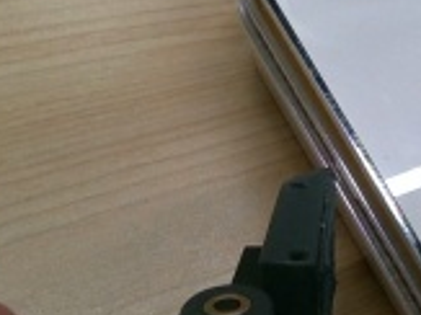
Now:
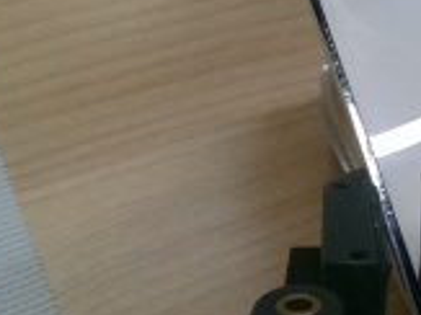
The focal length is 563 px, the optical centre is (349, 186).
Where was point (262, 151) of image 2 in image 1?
[206, 61]
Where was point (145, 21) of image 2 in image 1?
out of view
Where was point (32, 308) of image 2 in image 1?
out of view
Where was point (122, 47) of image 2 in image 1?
out of view
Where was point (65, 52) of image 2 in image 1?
out of view
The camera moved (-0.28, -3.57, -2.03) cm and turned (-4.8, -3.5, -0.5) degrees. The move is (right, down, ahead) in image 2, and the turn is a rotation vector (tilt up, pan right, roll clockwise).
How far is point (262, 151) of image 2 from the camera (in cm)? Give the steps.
Match in image 1: (206, 61)
Lens distortion: small
Without the rotation = (206, 61) rotated by (4.8, 3.5, 0.5) degrees = (241, 11)
Parallax in y = 11 − 151 = -140 px
Pixels from centre = 11 − 186 = -175 px
Depth = (focal length × move down − pixels from centre × move ahead) ÷ parallax = (563 × (-3.57) − (-175) × (-2.03)) ÷ (-140) = (-2009.91 − 355.25) ÷ (-140) = -2365.16 ÷ (-140) = 16.9 cm
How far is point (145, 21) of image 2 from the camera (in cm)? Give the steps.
Match in image 1: out of view, so can't triangulate
Depth ≈ 17.8 cm
